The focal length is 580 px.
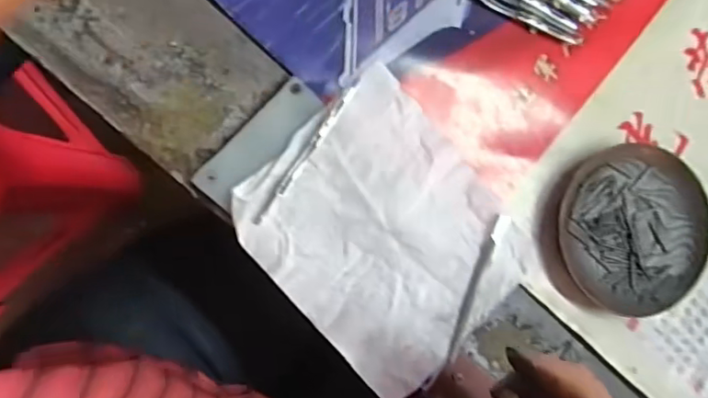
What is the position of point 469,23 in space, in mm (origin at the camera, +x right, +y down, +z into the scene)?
(80, -123, 405)

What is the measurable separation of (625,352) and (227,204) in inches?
11.71

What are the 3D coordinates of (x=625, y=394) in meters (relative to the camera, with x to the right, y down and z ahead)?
(0.193, 0.139, 0.427)

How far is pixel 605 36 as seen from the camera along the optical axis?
1.420 ft

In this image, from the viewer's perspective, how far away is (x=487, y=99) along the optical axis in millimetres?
406

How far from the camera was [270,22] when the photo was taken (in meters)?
0.37

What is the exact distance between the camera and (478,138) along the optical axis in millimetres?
401

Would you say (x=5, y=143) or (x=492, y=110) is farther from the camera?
(x=5, y=143)

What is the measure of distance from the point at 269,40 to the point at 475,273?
0.20 m

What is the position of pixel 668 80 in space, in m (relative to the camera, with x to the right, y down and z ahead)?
(0.237, -0.090, 0.452)

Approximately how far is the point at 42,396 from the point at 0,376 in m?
0.02

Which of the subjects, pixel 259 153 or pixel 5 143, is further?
pixel 5 143

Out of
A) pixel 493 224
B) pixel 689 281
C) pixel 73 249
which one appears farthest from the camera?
pixel 73 249

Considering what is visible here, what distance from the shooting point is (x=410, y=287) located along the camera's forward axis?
1.243 feet

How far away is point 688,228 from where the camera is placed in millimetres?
432

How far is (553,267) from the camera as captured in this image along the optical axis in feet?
1.33

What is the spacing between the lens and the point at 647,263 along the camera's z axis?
0.43m

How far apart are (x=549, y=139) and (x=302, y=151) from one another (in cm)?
17.9

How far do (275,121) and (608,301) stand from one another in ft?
0.86

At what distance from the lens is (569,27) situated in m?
0.42

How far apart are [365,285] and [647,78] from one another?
27.0 cm

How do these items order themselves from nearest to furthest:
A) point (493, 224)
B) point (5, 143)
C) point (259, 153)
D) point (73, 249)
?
point (259, 153) < point (493, 224) < point (5, 143) < point (73, 249)

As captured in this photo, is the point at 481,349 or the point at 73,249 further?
the point at 73,249
